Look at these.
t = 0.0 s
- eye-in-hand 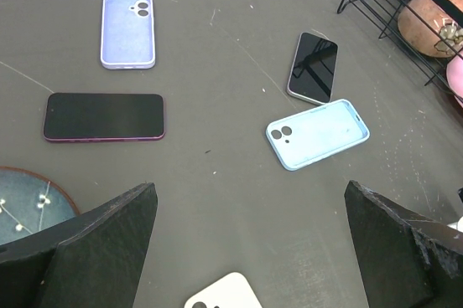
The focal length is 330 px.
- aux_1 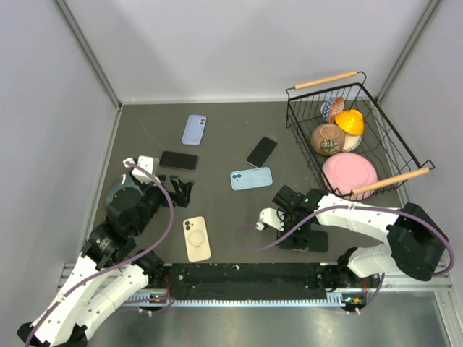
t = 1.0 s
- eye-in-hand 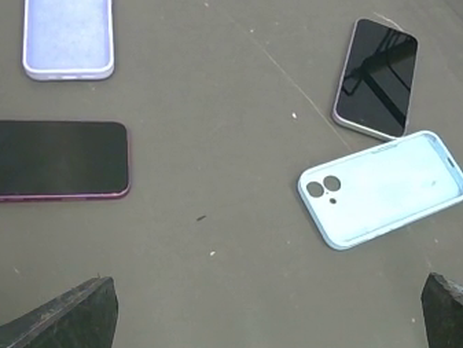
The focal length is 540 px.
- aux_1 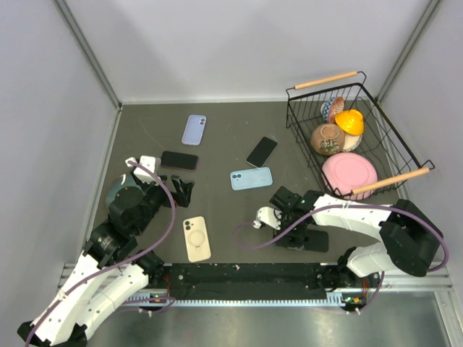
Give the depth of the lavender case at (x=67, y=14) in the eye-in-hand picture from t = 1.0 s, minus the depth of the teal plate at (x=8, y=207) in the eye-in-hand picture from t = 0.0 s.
0.146 meters
